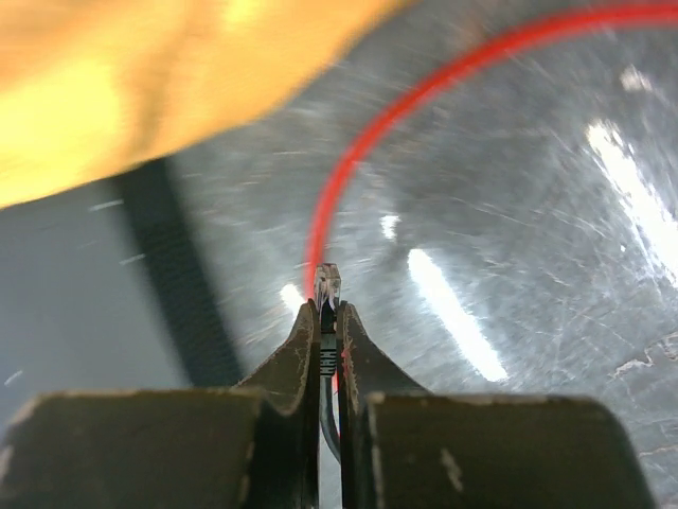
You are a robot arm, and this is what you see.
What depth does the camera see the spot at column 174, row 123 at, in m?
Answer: 0.17 m
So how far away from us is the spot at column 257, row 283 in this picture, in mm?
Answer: 229 mm
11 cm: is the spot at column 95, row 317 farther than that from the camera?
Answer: Yep
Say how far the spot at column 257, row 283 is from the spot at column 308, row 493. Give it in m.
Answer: 0.17 m
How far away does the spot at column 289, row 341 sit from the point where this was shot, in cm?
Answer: 11 cm
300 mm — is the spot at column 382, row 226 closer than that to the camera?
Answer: Yep
